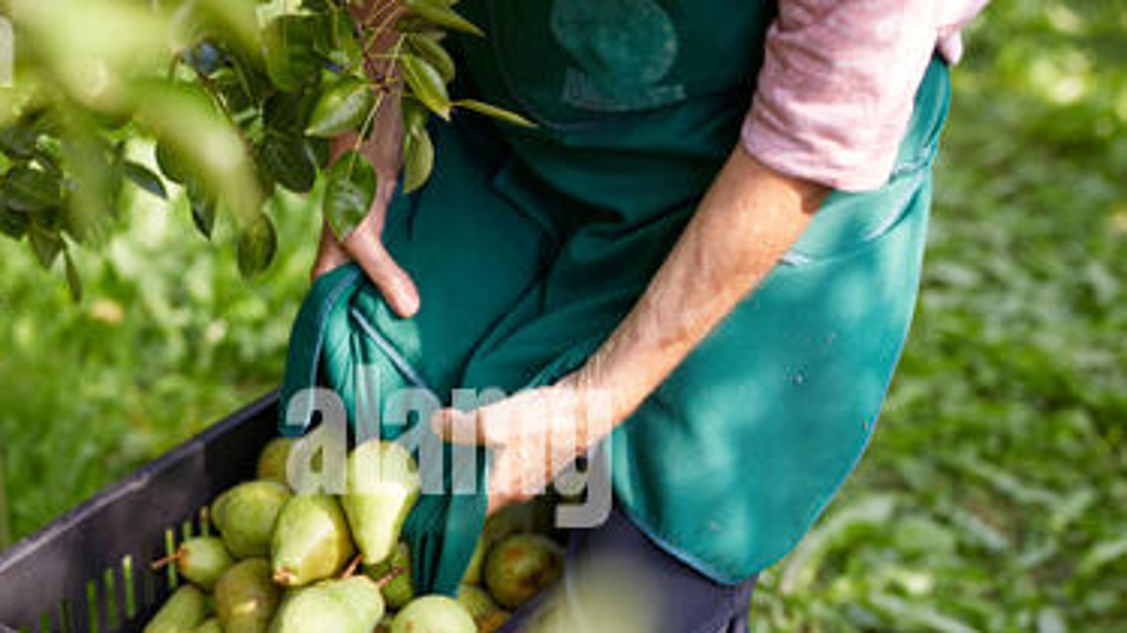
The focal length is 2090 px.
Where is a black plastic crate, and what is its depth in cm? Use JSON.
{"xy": [100, 613], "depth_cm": 176.1}
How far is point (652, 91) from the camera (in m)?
1.60
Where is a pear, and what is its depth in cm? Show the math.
Location: (378, 495)
Edge pixels: (372, 565), (384, 444)
Span in the image = √((384 - 372)² + (565 - 444)²) = 122 px
Physical span ≈ 9.8 cm
Depth = focal length × physical span / span in the image = 2090 × 9.8 / 122 = 167.9 cm
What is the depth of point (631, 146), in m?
1.63
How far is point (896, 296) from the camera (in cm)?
167.5
